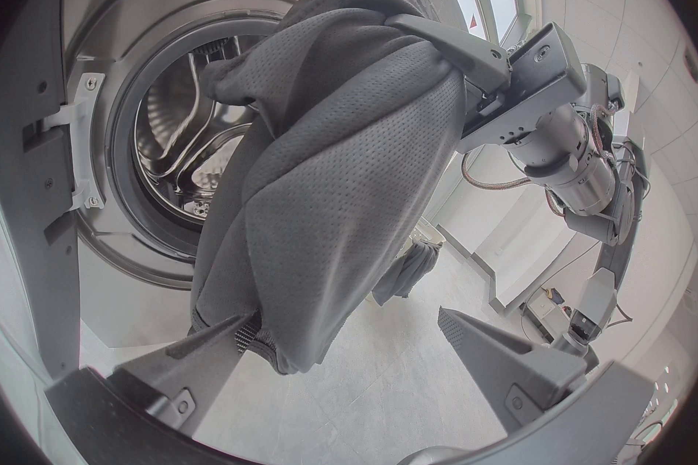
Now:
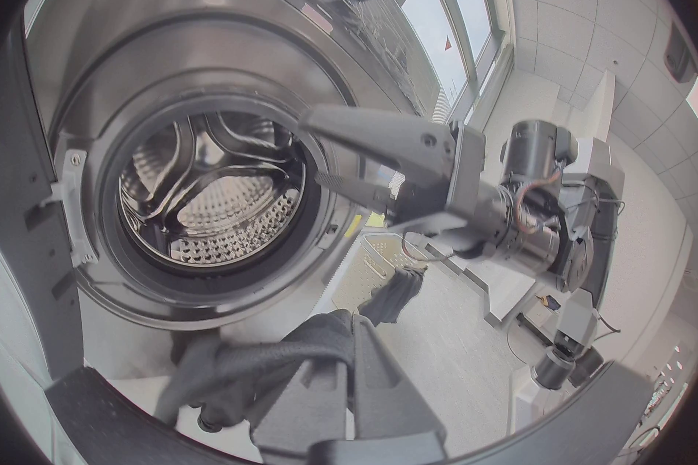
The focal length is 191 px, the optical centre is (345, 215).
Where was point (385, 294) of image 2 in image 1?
[400, 266]
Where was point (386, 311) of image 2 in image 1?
[400, 284]
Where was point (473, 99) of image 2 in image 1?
hidden
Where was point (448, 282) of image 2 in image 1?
[456, 264]
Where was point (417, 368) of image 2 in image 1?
[424, 344]
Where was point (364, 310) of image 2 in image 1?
[380, 280]
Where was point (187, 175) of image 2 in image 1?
[204, 133]
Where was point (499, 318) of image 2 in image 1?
[504, 304]
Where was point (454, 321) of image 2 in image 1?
[460, 302]
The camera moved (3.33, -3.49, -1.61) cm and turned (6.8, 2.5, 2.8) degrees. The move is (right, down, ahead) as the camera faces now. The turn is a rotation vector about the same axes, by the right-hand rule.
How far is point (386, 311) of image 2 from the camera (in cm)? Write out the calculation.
In image 1: (400, 284)
Lens distortion: too large to triangulate
Depth ≈ 61.9 cm
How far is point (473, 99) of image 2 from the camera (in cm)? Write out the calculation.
In image 1: hidden, so can't triangulate
Depth ≈ 165.9 cm
